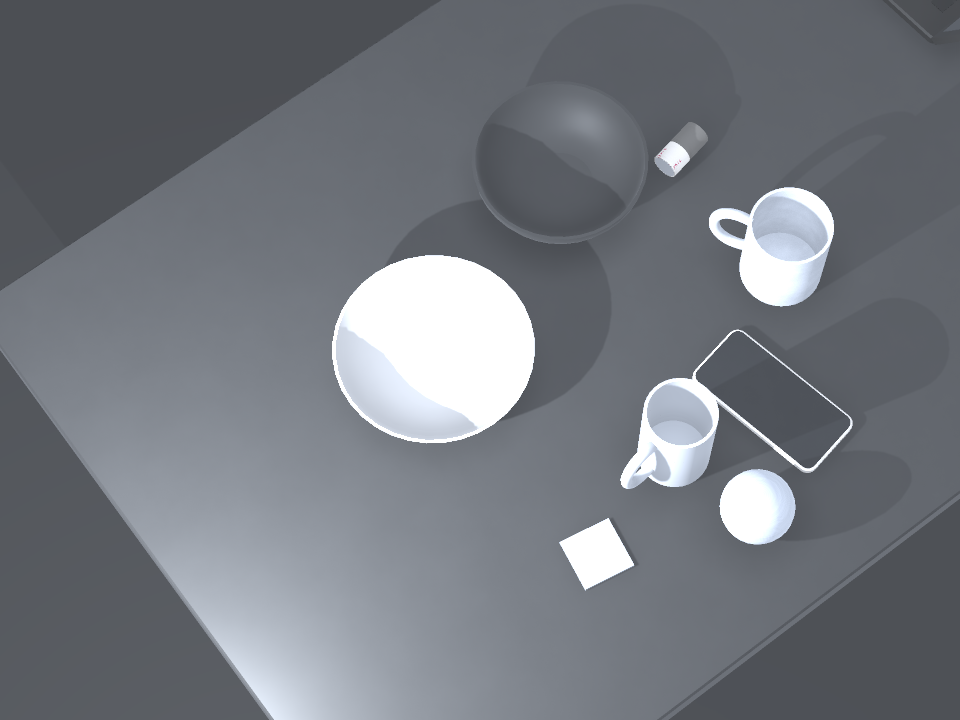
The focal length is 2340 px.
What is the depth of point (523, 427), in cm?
215.0
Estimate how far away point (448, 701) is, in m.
2.056
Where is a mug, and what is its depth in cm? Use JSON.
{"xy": [780, 244], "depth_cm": 221.0}
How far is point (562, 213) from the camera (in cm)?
222.5
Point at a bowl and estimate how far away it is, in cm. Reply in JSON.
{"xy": [433, 349], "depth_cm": 217.5}
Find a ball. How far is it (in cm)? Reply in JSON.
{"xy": [757, 506], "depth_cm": 205.0}
